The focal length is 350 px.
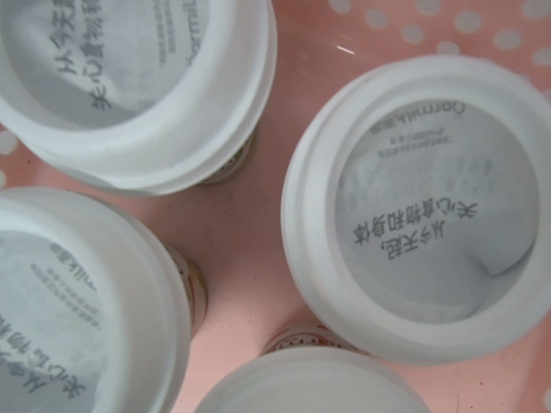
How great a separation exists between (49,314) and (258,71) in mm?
76

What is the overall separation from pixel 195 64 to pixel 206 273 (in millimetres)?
96

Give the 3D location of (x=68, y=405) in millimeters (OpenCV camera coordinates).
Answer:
(-49, 45, 79)

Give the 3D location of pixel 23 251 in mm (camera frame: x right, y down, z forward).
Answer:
(-58, 10, 82)

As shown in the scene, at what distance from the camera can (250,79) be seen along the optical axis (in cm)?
9.3

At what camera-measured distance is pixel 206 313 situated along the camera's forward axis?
0.153 metres

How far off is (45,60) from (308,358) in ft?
0.292

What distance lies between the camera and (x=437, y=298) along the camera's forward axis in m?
0.083

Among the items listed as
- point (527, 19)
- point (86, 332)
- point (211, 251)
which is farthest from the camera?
point (211, 251)

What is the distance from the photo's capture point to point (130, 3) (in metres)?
0.088

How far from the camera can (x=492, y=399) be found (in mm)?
148

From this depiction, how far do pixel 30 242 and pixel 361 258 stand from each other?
0.256ft

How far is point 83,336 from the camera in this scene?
3.16 inches

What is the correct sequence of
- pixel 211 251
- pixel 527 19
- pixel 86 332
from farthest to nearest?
pixel 211 251
pixel 527 19
pixel 86 332

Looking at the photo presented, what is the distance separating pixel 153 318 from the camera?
0.270 feet

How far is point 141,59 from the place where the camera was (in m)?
0.086

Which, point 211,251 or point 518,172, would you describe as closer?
point 518,172

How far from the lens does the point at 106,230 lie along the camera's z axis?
84 mm

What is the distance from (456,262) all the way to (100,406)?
0.296 ft

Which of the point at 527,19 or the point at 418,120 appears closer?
the point at 418,120

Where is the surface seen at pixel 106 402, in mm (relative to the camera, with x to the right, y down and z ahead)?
(-38, 41, 74)

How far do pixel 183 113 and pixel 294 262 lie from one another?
0.041m

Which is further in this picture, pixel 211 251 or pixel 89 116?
pixel 211 251
